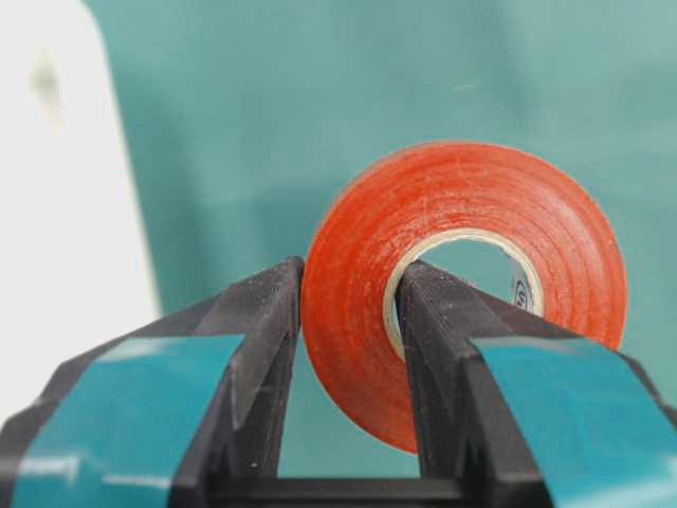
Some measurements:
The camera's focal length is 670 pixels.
Input: how far away is the spot at pixel (489, 130) from the orange-red tape roll seen at (465, 265)
A rough figure will do.
Output: ~5 cm
Input: Depth of the orange-red tape roll seen at (465, 265) from the viewer? A rough figure will do.
Output: ~25 cm
Input: Is the spot at pixel (489, 130) in excess of 50 cm from the lens? True or false?
Output: False
Input: In the actual world, the spot at pixel (620, 435) is how far from the spot at pixel (518, 432)? A rough figure will do.
Output: ~1 cm
